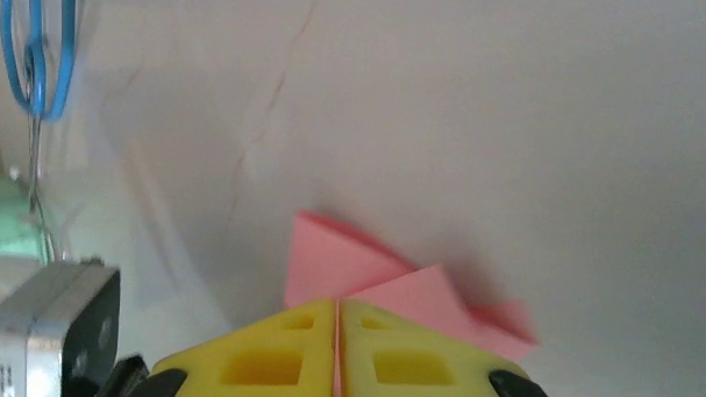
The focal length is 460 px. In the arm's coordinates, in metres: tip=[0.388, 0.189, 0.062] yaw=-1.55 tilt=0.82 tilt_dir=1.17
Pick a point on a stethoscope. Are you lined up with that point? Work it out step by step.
Stethoscope: pixel (35, 41)
Where the gripper would land if lowered straight down: (459, 256)
Error right in the picture ~ -0.388 m
Error up in the picture ~ 0.081 m
Picture right, in the arm's axes = (cos(yaw), sin(yaw)) = (cos(-1.55), sin(-1.55)) = (0.021, -1.000)
Picture up, in the arm's axes = (-sin(yaw), cos(yaw)) = (1.000, 0.021)
Move = error right * picture right + error up * picture up = -0.388 * (0.021, -1.000) + 0.081 * (1.000, 0.021) = (0.073, 0.390) m
New position = tip + move = (0.388, 0.189) + (0.073, 0.390) = (0.461, 0.579) m
Length of the move = sqrt(0.073**2 + 0.390**2) = 0.397 m
Lined up (within 0.02 m)? 0.397 >= 0.02, so no
